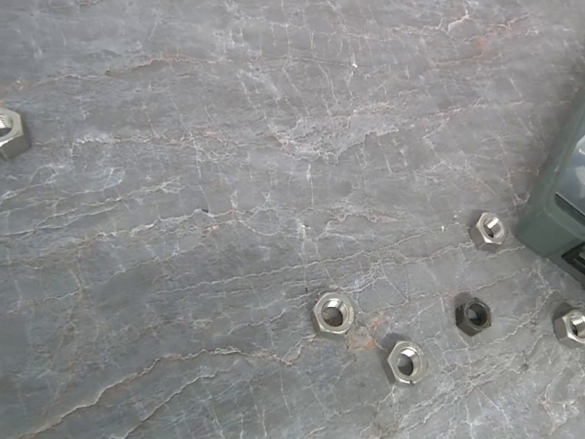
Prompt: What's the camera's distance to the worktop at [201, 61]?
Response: The worktop at [201, 61] sits about 332 millimeters away.

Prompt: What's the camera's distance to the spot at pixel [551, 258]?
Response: The spot at pixel [551, 258] sits about 295 millimeters away.

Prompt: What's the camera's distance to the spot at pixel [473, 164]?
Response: The spot at pixel [473, 164] sits about 331 millimeters away.

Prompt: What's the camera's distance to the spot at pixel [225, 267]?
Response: The spot at pixel [225, 267] sits about 264 millimeters away.

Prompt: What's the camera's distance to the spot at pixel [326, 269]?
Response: The spot at pixel [326, 269] sits about 272 millimeters away.

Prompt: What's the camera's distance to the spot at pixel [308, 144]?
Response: The spot at pixel [308, 144] sits about 314 millimeters away.

